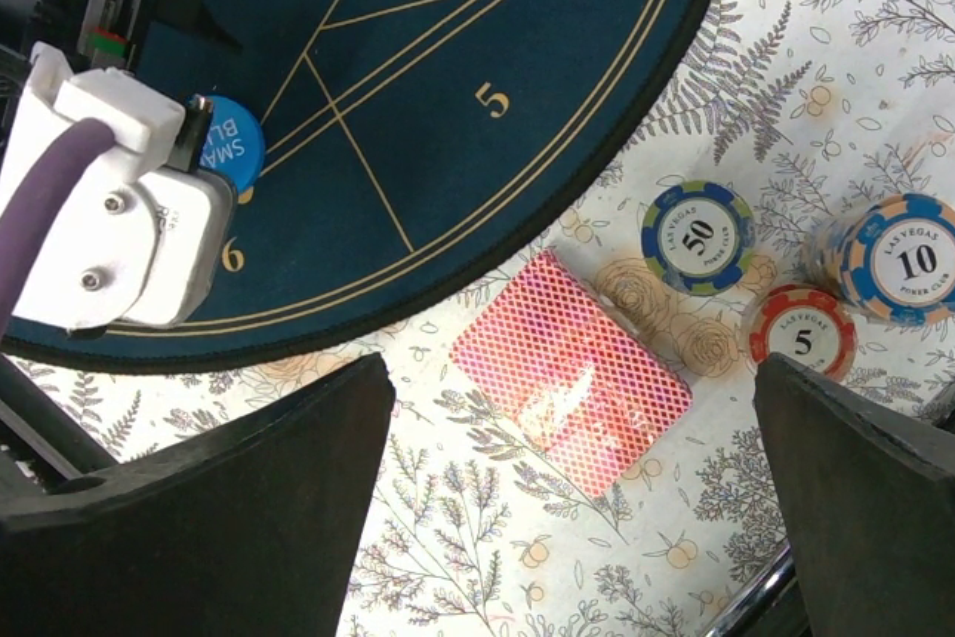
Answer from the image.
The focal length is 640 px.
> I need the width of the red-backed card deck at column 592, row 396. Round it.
6 centimeters
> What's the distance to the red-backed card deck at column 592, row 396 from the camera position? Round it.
28 centimeters
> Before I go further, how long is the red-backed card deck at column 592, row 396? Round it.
9 centimeters
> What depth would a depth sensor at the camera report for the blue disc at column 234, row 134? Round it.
30 centimeters
